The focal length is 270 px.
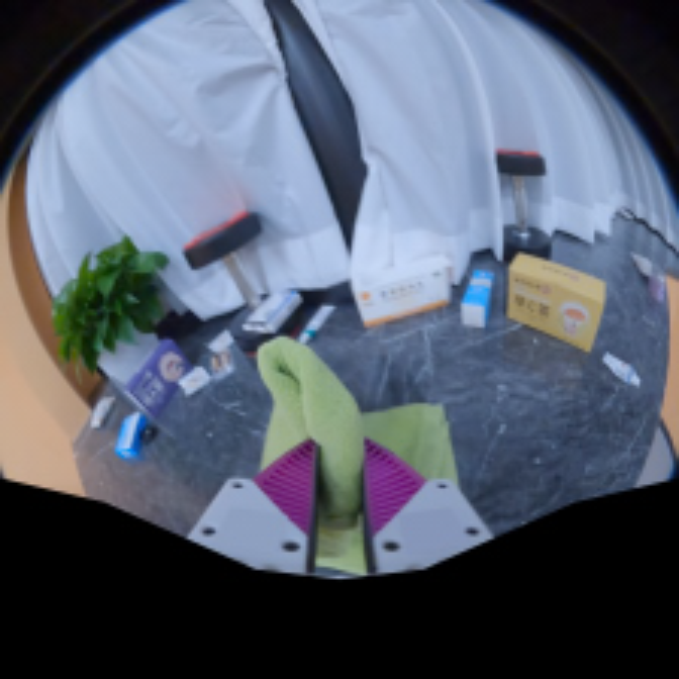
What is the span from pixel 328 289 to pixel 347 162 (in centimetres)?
26.0

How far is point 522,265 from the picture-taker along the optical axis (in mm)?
325

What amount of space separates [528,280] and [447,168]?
0.721ft

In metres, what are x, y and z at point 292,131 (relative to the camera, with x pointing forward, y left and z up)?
(0.332, 0.078, 0.341)

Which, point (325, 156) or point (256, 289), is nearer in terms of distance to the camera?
point (325, 156)

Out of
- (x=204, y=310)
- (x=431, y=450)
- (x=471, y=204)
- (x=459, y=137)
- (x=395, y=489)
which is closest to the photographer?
(x=395, y=489)

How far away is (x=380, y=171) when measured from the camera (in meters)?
0.38

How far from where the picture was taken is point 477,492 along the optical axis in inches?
8.49

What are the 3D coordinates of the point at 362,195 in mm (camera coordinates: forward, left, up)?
(412, -39, 248)

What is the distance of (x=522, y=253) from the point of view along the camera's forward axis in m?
0.47

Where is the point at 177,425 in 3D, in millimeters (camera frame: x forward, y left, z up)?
(439, 327, -176)

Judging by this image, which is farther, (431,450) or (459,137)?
(459,137)

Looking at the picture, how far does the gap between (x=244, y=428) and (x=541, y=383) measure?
0.45m

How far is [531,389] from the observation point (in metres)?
0.28

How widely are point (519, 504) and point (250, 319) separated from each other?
52.5 centimetres

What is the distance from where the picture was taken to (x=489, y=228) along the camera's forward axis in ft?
1.63

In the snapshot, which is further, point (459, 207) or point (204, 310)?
point (204, 310)

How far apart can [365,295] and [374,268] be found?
6.3 cm

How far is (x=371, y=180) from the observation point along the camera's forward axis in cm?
39.1

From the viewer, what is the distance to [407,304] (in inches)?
18.25

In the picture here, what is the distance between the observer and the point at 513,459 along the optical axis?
224mm

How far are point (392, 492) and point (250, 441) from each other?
12.88 inches

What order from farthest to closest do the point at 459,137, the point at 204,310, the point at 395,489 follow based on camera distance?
the point at 204,310, the point at 459,137, the point at 395,489
